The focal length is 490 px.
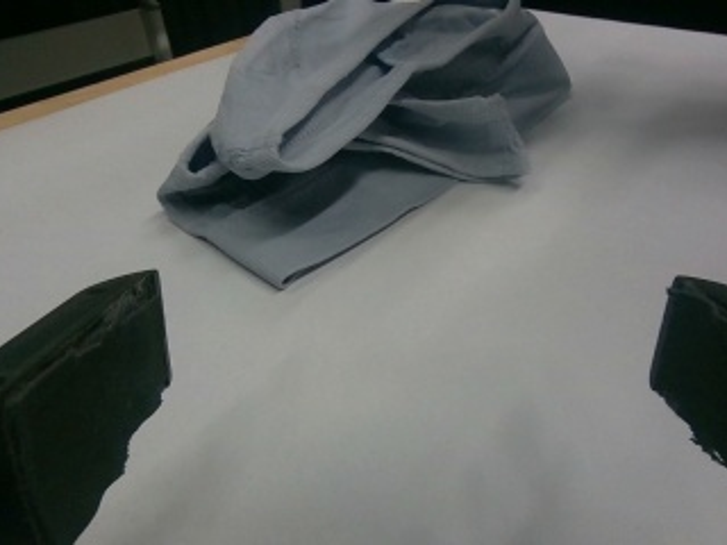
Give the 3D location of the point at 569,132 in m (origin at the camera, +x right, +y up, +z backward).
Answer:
(0.143, 0.097, -0.343)

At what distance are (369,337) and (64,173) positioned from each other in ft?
0.798

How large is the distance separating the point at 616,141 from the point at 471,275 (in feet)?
0.593

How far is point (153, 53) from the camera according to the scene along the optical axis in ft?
6.046

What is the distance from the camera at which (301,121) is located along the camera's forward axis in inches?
9.27

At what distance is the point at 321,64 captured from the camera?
0.258 m

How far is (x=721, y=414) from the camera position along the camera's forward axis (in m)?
0.073

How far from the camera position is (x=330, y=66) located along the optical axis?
25.6 centimetres

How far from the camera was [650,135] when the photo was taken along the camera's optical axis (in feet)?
1.108

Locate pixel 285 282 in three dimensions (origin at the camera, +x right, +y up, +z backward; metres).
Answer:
(-0.036, -0.005, -0.228)

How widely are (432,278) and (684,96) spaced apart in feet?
1.009

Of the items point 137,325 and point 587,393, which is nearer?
point 137,325

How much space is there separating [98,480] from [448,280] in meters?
0.179

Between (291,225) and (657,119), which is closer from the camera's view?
(291,225)

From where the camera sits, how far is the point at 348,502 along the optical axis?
151mm

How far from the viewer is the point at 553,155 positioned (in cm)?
31.9

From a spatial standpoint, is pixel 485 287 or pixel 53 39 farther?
pixel 53 39
